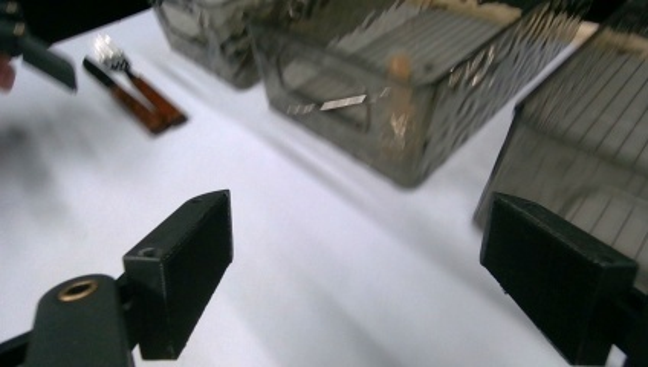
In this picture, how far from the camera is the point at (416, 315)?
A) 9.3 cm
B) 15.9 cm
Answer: B
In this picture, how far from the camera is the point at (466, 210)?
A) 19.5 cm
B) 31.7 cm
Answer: A
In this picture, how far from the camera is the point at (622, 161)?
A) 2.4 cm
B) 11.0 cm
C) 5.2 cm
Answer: B
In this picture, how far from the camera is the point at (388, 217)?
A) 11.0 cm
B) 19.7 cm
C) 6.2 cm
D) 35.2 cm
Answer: B
